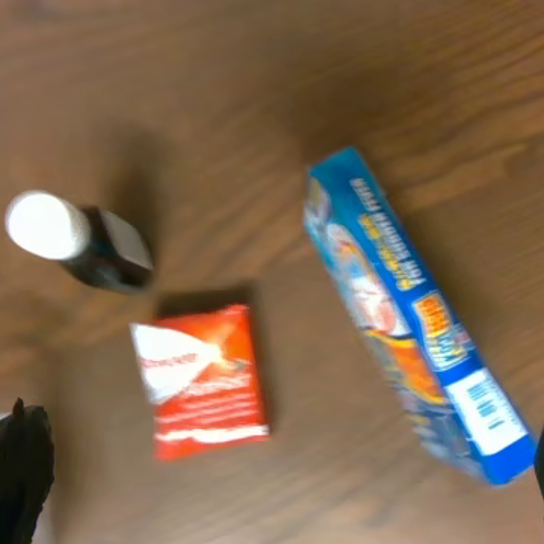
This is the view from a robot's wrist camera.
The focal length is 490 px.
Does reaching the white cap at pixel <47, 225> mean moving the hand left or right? left
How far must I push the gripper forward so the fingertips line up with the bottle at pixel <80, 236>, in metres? 0.164
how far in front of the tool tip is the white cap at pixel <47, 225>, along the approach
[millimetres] 156
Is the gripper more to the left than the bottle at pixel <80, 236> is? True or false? false
